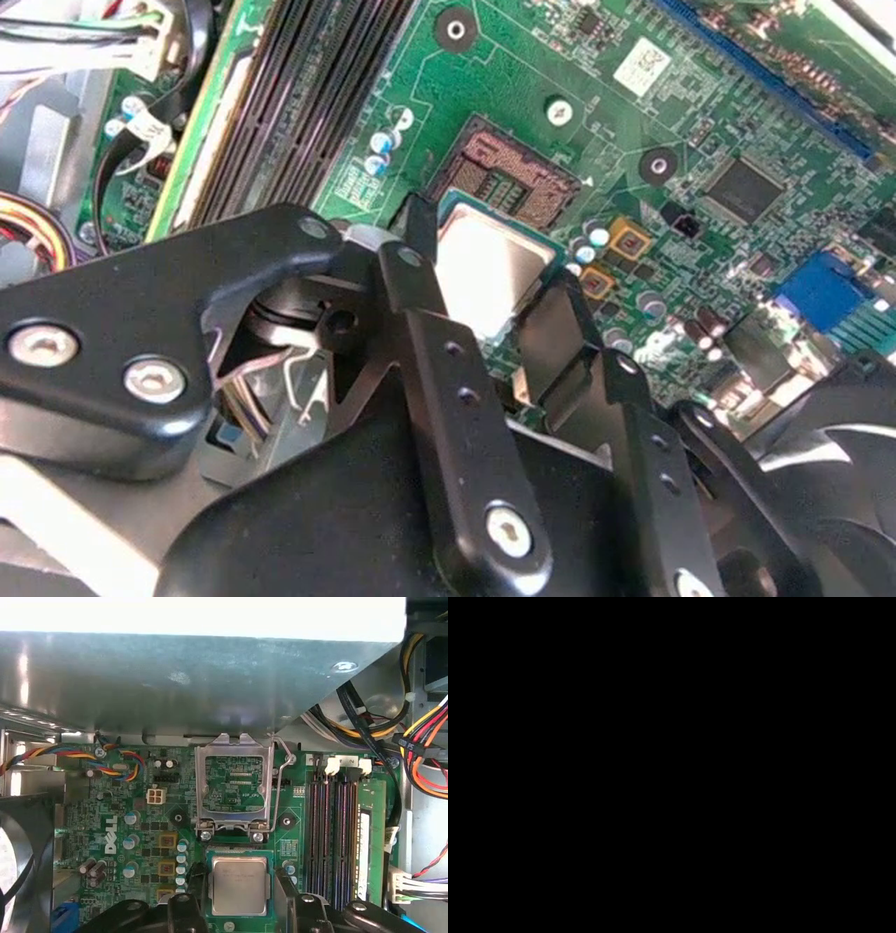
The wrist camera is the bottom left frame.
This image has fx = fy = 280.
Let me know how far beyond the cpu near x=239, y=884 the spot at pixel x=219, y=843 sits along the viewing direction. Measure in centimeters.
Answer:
3.2 cm
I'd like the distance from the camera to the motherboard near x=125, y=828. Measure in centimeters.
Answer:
19.3 cm
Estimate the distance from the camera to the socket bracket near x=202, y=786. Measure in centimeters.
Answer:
18.6 cm
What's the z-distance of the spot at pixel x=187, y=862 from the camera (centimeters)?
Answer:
19.1 cm
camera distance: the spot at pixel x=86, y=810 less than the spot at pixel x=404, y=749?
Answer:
nope
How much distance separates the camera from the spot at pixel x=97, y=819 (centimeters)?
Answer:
19.3 cm
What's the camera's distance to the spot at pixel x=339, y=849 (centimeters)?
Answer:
18.9 cm
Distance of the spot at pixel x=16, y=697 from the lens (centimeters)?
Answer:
10.8 cm
